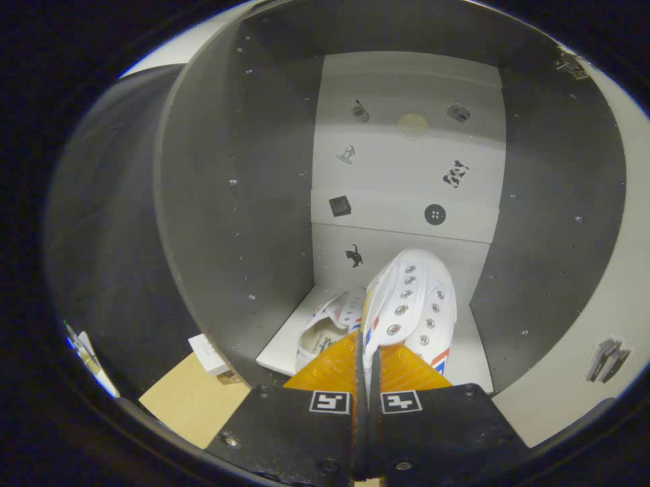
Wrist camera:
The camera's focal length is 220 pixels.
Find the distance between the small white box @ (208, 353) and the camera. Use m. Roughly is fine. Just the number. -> 0.44
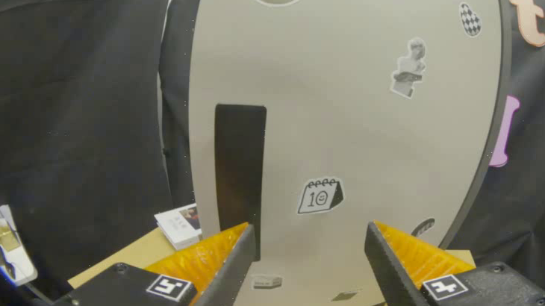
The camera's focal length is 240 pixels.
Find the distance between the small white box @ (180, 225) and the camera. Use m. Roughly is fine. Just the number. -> 0.64
